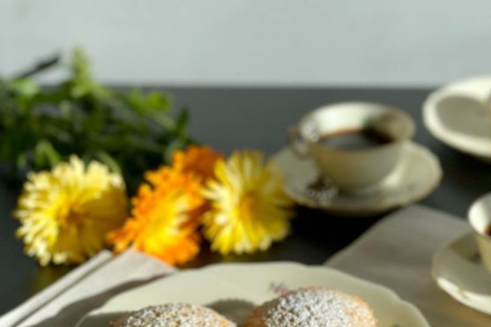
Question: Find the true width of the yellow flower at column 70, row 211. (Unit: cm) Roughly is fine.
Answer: 6 cm, roughly.

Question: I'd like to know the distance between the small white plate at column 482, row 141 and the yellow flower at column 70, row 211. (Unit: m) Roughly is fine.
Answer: Approximately 0.33 m.

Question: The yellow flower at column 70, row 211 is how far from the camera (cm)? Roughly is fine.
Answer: Roughly 100 cm.

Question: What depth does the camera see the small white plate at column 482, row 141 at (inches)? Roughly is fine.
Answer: 45 in, roughly.

